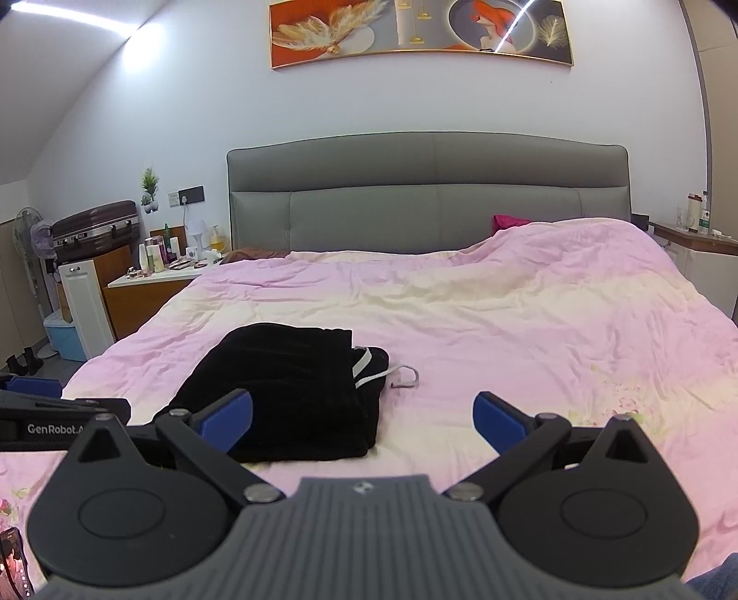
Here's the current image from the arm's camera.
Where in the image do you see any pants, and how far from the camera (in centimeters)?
295,396, 47 cm
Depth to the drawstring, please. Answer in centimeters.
54
